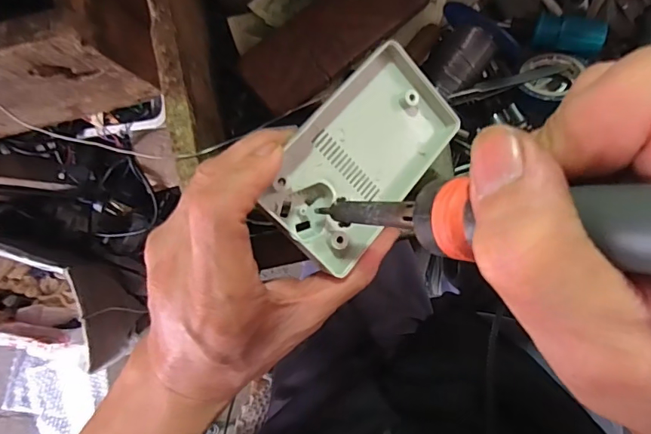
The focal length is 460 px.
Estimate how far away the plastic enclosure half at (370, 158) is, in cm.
25.3
